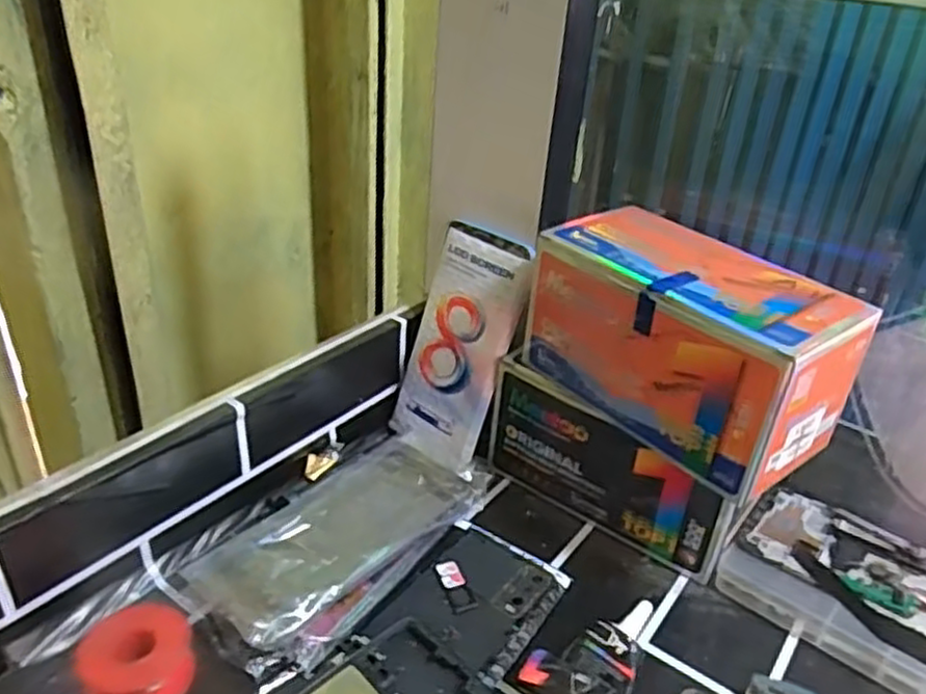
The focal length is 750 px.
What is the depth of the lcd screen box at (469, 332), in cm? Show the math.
Opposite edges: (496, 233), (430, 459)
Physical size ≈ 17.4 cm
Size in the image = √((496 − 430)² + (459 − 233)²) = 235 px
Distance = focal length × physical size ÷ size in the image = 750 × 17.4 ÷ 235 = 55.5 cm
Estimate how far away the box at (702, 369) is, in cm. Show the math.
Opposite edges: (533, 280), (843, 410)
Physical size ≈ 20.6 cm
Size in the image = √((843 − 533)² + (410 − 280)²) = 336 px
Distance = focal length × physical size ÷ size in the image = 750 × 20.6 ÷ 336 = 46.0 cm
